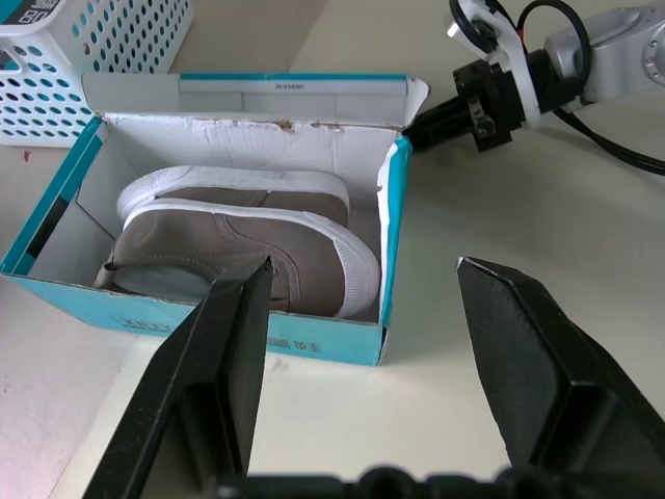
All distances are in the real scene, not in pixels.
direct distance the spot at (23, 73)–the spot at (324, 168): 24.9 centimeters.
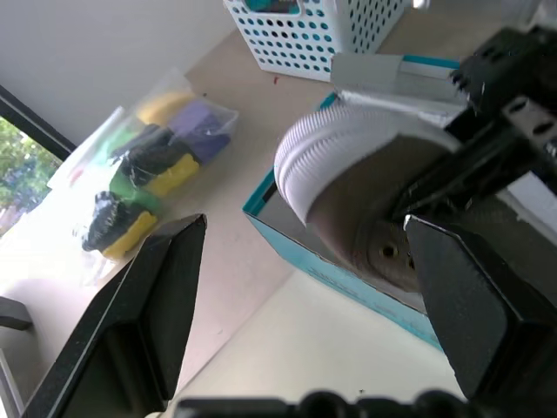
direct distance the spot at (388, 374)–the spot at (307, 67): 35.1 centimeters.
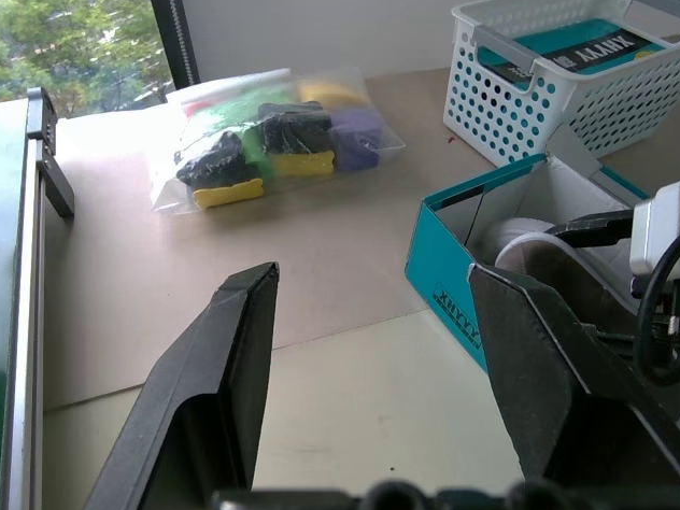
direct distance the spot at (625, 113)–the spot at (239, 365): 52.5 centimeters.
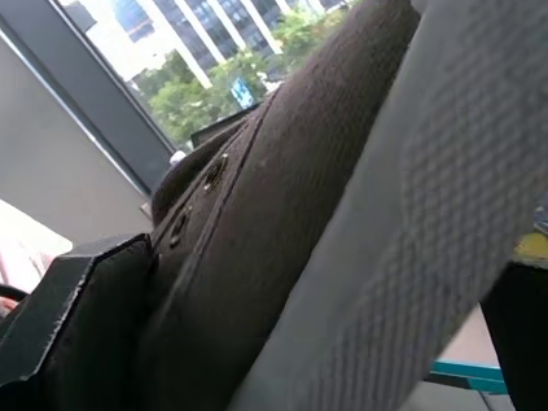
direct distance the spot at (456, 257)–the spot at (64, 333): 4.9 centimeters.
